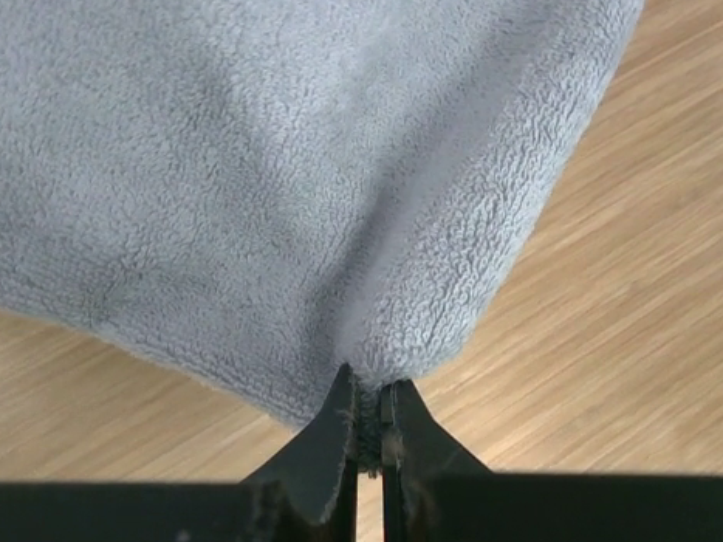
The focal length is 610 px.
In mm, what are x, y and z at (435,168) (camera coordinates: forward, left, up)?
(158, -19, 26)

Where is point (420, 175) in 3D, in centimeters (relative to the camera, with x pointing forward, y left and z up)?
(15.9, -1.5, 2.5)

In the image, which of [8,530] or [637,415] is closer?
[8,530]

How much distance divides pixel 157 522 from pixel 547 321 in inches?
7.77

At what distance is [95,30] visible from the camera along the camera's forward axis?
145 mm

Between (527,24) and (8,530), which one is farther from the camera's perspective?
(527,24)

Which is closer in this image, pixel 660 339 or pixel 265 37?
pixel 265 37

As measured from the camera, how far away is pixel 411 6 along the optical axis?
0.558 ft

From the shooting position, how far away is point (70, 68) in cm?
14.6

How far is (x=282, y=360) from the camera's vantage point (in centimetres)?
15.9

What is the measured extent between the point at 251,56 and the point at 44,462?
0.12m

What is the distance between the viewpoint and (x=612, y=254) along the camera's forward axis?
217 mm

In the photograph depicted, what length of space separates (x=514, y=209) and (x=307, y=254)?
5.5 centimetres

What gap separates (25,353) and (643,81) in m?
0.20

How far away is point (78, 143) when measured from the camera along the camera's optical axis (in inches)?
5.87

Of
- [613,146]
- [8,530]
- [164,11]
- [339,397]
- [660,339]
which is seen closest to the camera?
[8,530]

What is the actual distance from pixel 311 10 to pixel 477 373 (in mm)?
125

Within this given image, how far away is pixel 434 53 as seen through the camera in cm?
17.2

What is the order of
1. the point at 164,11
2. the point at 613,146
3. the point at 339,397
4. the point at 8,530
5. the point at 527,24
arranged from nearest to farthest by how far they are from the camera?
the point at 8,530 < the point at 339,397 < the point at 164,11 < the point at 527,24 < the point at 613,146

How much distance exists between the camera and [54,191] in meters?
0.15

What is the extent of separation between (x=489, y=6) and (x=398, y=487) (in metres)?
0.14

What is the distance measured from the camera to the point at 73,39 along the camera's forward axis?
0.14 meters

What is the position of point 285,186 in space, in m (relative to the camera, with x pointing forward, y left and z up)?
(0.163, 0.020, 0.022)
